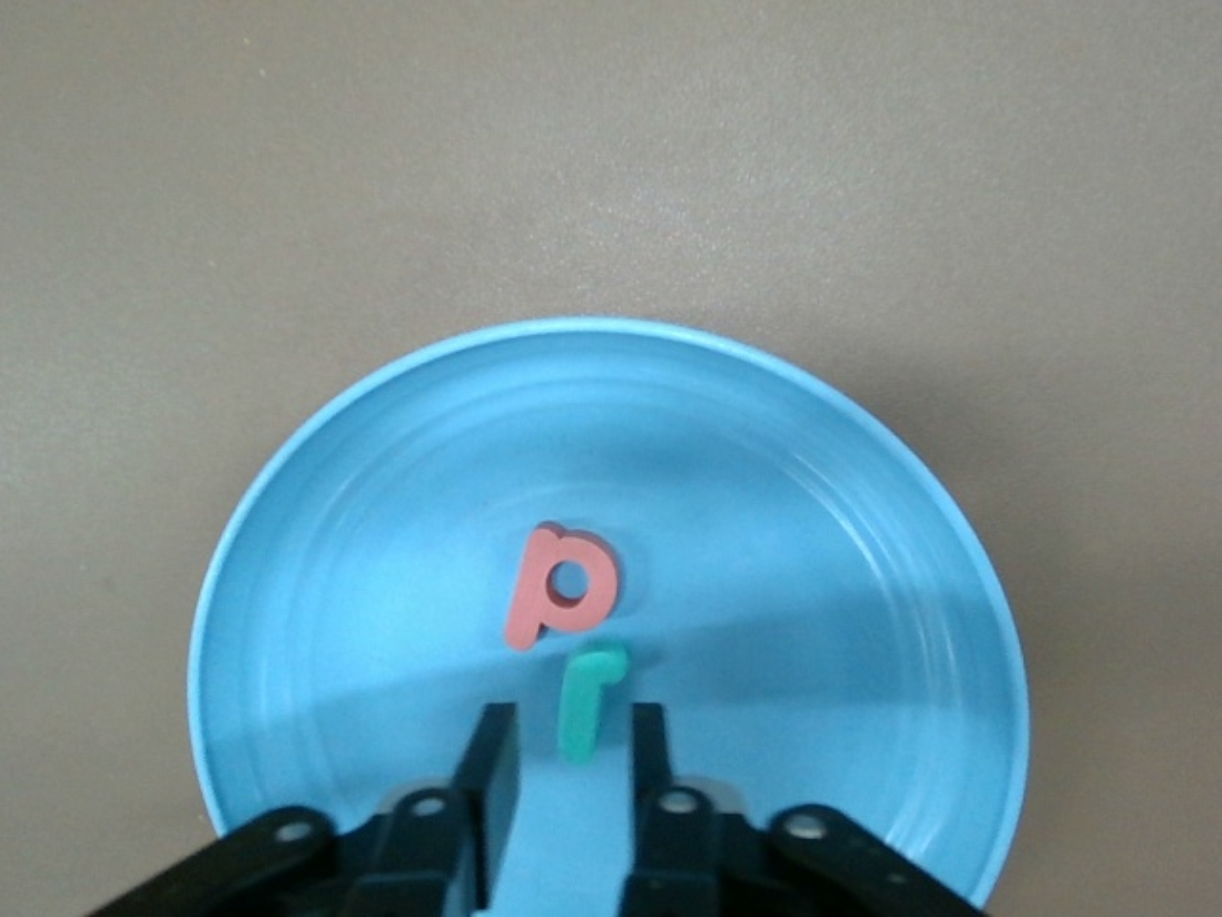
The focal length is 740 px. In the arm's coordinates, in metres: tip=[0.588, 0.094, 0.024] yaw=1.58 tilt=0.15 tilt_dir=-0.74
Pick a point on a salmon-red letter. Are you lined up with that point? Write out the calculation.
Salmon-red letter: pixel (560, 589)
Where the gripper would land: (583, 700)
Gap right in the image ≈ -0.006 m
Gap up in the image ≈ 0.028 m
Image right, in the arm's axes = (cos(yaw), sin(yaw)) = (cos(1.58), sin(1.58)) = (-0.009, 1.000)
Image up, in the arm's axes = (-sin(yaw), cos(yaw)) = (-1.000, -0.009)
Move = gap right * image right + gap up * image up = -0.006 * (-0.009, 1.000) + 0.028 * (-1.000, -0.009) = (-0.028, -0.006) m
Goal = tip + move = (0.588, 0.094) + (-0.028, -0.006) = (0.560, 0.088) m
Distance to move = sqrt((-0.028)^2 + (-0.006)^2) = 0.029 m
Lined up (within 0.02 m)? 0.029 >= 0.02, so no
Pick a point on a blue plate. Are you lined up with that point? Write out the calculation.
Blue plate: pixel (802, 537)
Where the gripper would land: (583, 700)
Gap right in the image ≈ 0.053 m
Gap up in the image ≈ 0.042 m
Image right, in the arm's axes = (cos(yaw), sin(yaw)) = (cos(1.58), sin(1.58)) = (-0.009, 1.000)
Image up, in the arm's axes = (-sin(yaw), cos(yaw)) = (-1.000, -0.009)
Move = gap right * image right + gap up * image up = 0.053 * (-0.009, 1.000) + 0.042 * (-1.000, -0.009) = (-0.042, 0.053) m
Goal = tip + move = (0.588, 0.094) + (-0.042, 0.053) = (0.546, 0.147) m
Distance to move = sqrt((-0.042)^2 + 0.053^2) = 0.068 m
Lined up (within 0.02 m)? 0.068 >= 0.02, so no
